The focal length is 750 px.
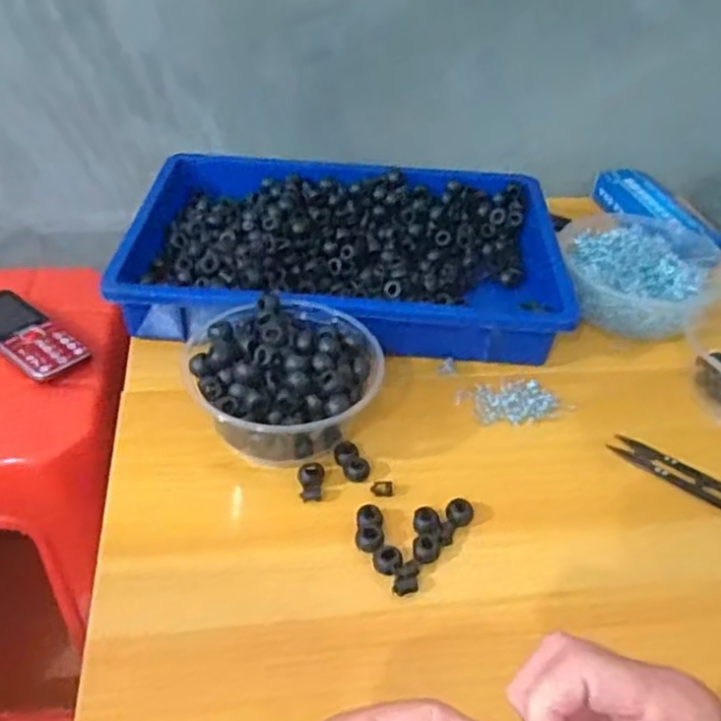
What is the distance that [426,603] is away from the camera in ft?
1.452

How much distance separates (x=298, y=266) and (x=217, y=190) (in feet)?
0.494

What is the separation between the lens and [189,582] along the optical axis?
0.444m

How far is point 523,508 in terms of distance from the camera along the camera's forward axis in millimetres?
504

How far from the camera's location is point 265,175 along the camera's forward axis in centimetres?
74.9

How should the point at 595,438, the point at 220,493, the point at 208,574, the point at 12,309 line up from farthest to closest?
the point at 12,309
the point at 595,438
the point at 220,493
the point at 208,574

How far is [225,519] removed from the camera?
0.485 metres

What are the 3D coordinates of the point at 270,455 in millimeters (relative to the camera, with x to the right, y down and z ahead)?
(-60, 63, 495)

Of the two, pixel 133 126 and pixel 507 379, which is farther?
pixel 133 126

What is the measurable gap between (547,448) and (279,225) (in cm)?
30.3

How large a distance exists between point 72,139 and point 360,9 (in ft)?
1.004

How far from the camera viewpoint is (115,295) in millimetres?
580

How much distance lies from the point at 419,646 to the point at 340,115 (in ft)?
1.754

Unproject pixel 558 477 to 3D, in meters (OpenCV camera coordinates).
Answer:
(0.136, 0.081, 0.524)

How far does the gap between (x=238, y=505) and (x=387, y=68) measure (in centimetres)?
46.2

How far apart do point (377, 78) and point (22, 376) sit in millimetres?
433

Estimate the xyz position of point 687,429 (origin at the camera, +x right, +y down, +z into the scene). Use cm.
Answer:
(24.6, 5.3, 57.7)

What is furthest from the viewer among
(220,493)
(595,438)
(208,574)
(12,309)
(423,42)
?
(423,42)

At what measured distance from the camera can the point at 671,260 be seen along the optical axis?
0.692m

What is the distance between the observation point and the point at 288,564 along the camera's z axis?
46.4 cm

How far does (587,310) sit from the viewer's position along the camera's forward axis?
0.656 metres

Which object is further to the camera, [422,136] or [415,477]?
[422,136]

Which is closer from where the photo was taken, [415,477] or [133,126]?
[415,477]
